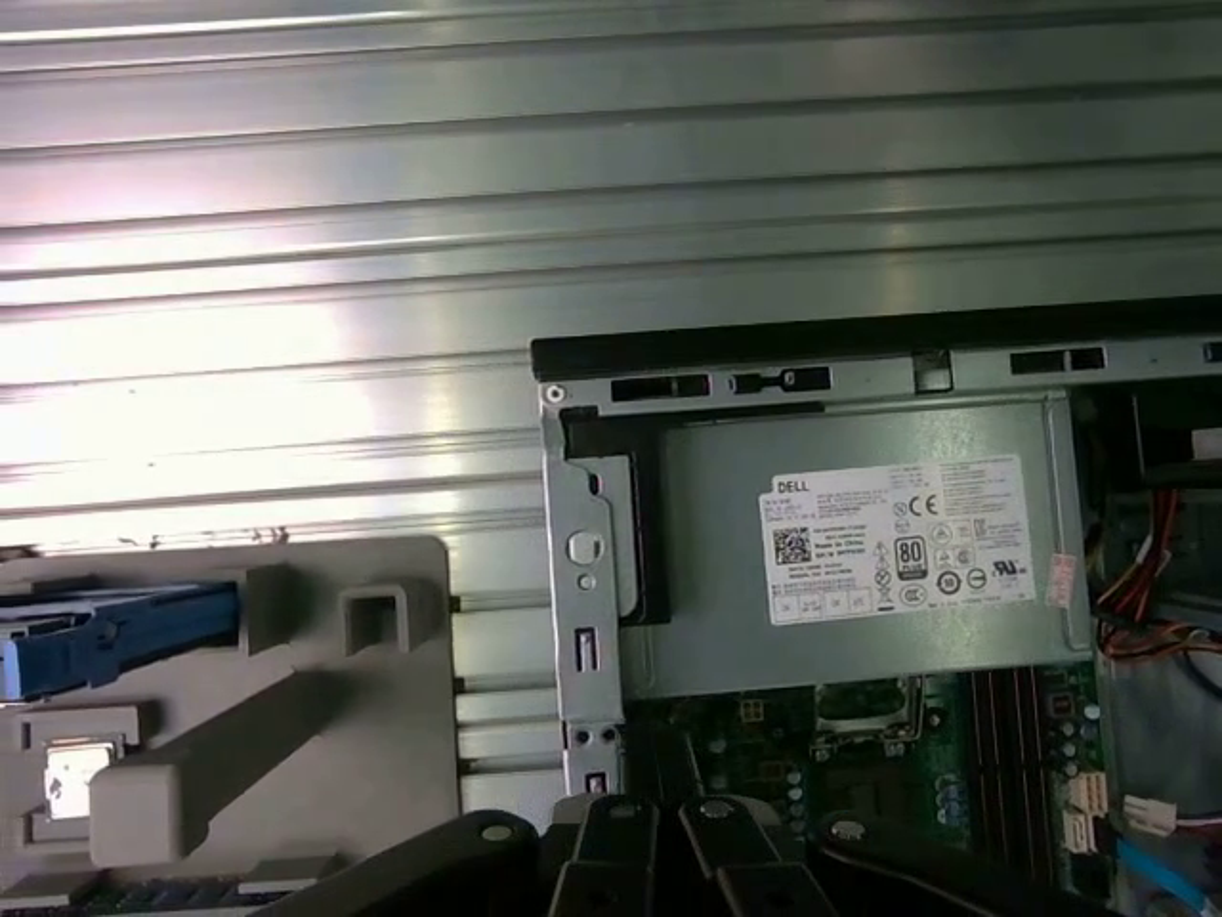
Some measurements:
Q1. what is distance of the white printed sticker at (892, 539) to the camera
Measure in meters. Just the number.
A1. 0.22

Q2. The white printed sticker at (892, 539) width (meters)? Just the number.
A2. 0.04

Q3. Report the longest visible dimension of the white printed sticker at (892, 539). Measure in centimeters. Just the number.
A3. 8

